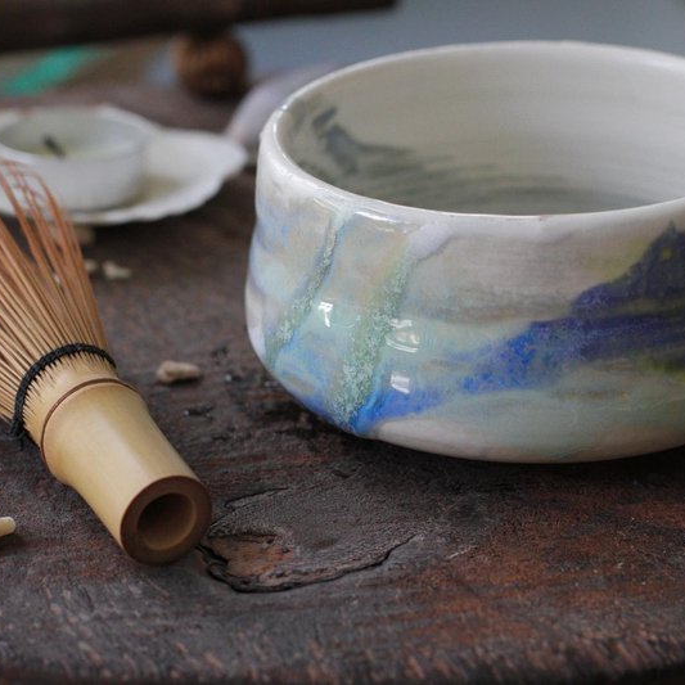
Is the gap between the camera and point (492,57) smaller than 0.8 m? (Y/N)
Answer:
Y.
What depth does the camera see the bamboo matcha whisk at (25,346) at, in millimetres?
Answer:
Depth: 430 mm.
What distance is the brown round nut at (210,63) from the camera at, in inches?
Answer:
Looks like 25.6 in.
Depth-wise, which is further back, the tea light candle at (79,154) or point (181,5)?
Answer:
The more distant is point (181,5).
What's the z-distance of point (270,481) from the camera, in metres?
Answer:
0.424 m.
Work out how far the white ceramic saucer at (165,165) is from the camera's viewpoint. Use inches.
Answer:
That's 22.6 in.
